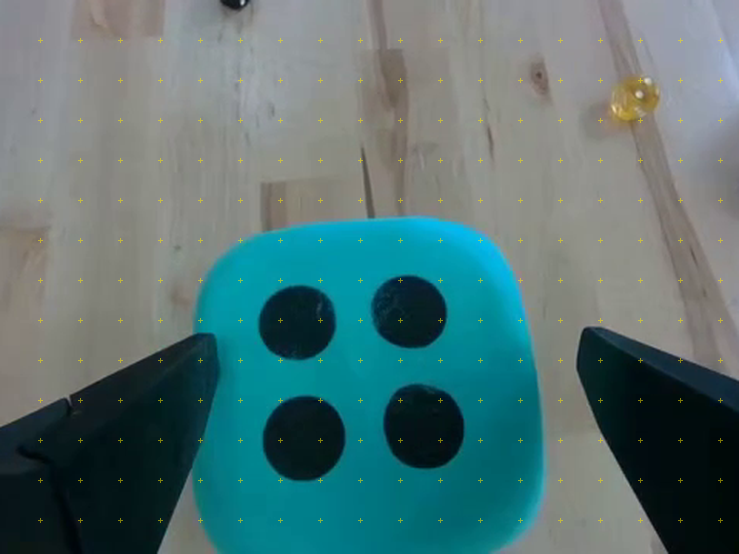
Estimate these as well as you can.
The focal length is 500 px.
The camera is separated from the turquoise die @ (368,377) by 110 mm.
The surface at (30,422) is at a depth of 67 mm.
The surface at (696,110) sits 225 mm from the camera.
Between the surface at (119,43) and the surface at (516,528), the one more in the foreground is the surface at (516,528).
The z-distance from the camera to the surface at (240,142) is 216 mm.
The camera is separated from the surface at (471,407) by 109 mm.
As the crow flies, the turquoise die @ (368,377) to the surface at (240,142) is 144 mm.
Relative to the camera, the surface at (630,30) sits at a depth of 237 mm.
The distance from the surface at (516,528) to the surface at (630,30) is 234 mm.
